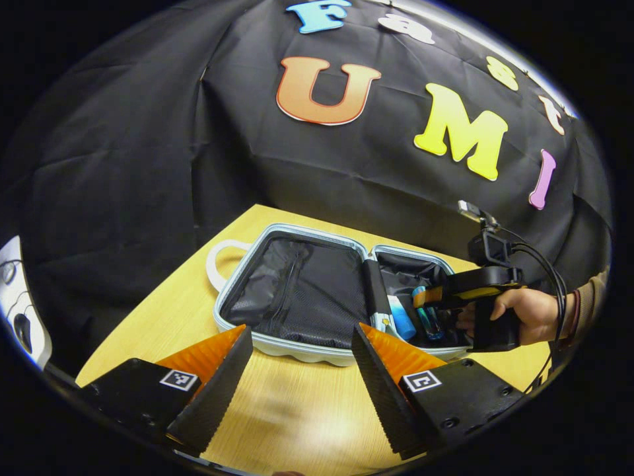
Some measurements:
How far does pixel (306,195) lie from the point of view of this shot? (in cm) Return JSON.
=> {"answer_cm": 65.7}
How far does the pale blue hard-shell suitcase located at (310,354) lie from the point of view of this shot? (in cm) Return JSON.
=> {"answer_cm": 21.2}
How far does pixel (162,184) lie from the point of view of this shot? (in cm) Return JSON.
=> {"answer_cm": 54.5}
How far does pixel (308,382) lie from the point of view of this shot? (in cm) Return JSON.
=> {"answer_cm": 20.7}
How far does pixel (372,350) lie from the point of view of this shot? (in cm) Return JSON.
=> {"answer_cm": 10.2}
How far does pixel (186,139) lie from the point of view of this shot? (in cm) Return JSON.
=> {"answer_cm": 52.7}
